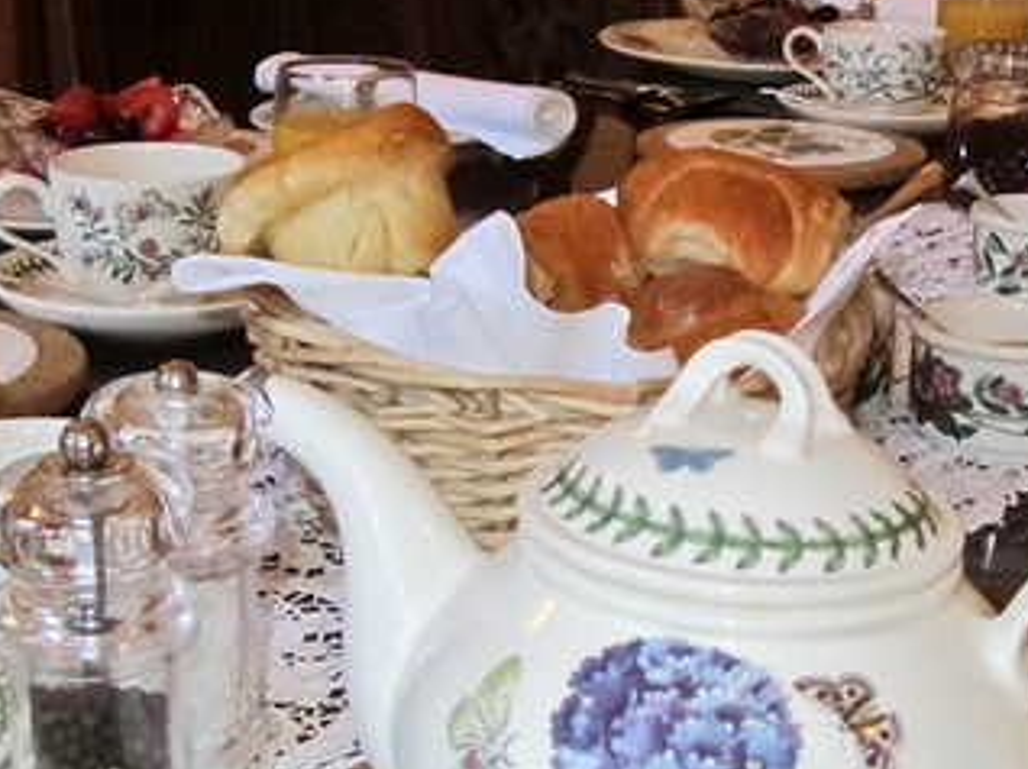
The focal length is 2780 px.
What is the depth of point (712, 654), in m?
0.709
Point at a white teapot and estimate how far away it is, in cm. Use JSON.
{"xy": [716, 693], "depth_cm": 70.4}
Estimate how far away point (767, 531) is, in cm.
71.5
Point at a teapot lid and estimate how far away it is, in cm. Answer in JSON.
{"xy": [741, 489], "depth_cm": 72.2}
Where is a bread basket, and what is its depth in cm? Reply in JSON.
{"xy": [489, 408], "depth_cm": 99.1}
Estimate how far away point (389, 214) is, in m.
1.178
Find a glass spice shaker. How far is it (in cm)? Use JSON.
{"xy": [92, 667], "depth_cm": 81.0}
